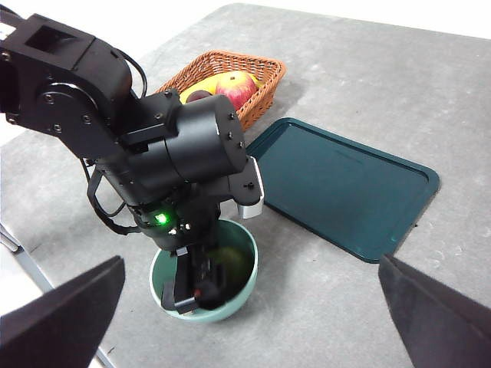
The estimated length of the flat dark green tray seen at (345, 188) is 27.1cm.
